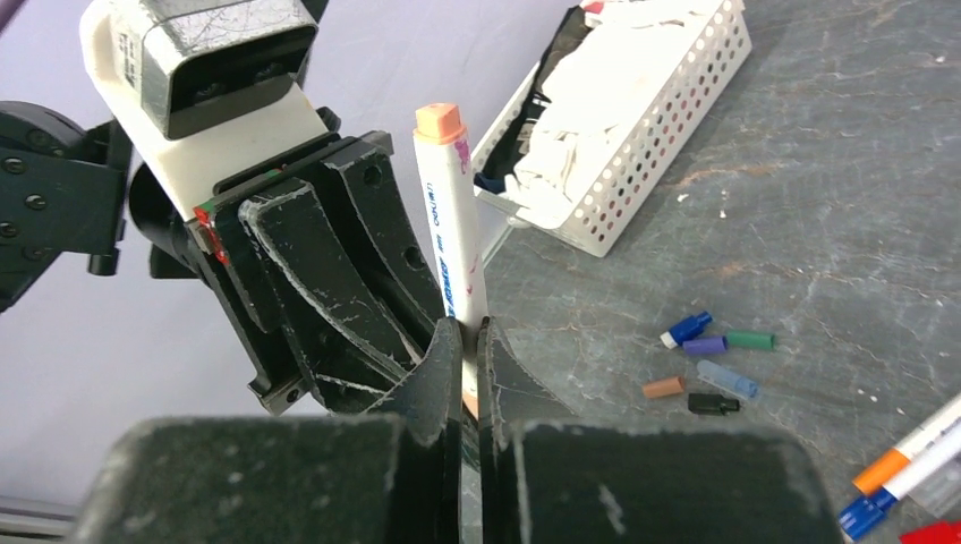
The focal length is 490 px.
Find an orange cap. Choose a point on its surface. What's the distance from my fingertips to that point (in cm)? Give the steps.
Where the fingertips would meet: at (472, 328), depth ≈ 15.0 cm
Orange cap: at (889, 465), depth ≈ 27.4 cm
Forward = object depth - fingertip depth = 27.4 - 15.0 = 12.4 cm
Right of the fingertips ≈ 23.4 cm
Down from the fingertips ≈ 9.1 cm
Total distance = √(forward² + right² + down²) = √(12.4² + 23.4² + 9.1²) = 28.0 cm
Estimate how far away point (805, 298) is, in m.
0.353
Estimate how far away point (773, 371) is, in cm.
34.5
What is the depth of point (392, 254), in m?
0.172
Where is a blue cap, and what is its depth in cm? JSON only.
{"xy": [866, 512], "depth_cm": 27.1}
